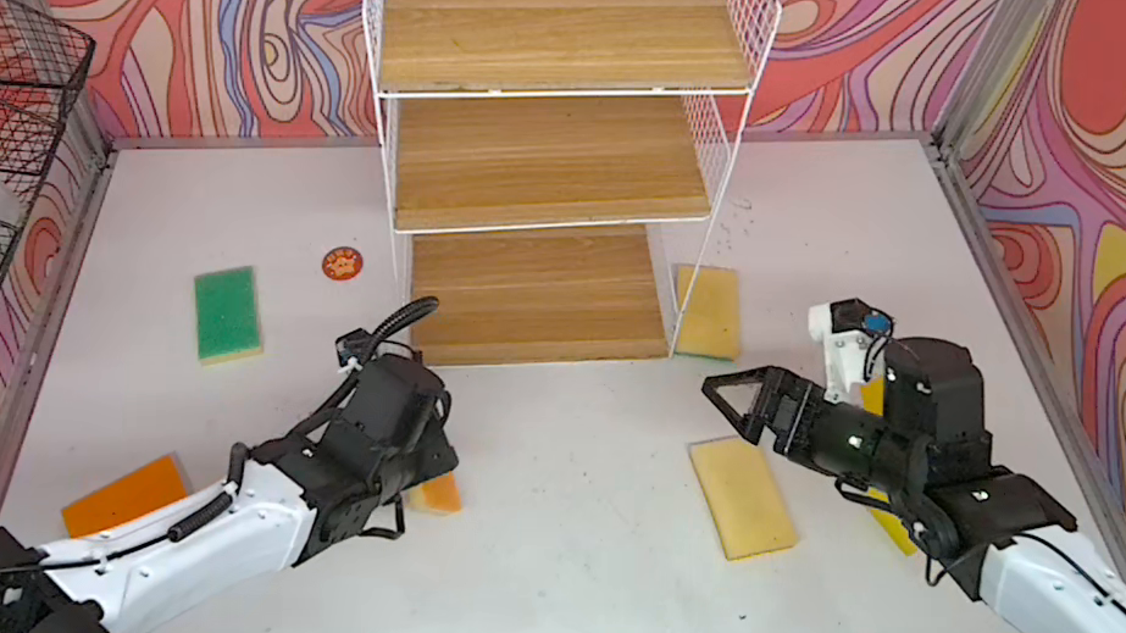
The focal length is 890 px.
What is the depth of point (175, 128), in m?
1.252
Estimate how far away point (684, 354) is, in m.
1.011
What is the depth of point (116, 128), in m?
1.250
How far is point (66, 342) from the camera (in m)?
1.028
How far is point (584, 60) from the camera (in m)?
0.719
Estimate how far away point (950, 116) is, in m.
1.254
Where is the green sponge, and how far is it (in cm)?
(226, 300), 104.8 cm
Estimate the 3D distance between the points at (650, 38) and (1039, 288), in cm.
68.7
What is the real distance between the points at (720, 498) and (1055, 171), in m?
0.587
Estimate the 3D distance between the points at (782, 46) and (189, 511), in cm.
95.9
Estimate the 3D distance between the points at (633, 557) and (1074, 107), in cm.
73.7
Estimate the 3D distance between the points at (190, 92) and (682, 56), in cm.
73.8
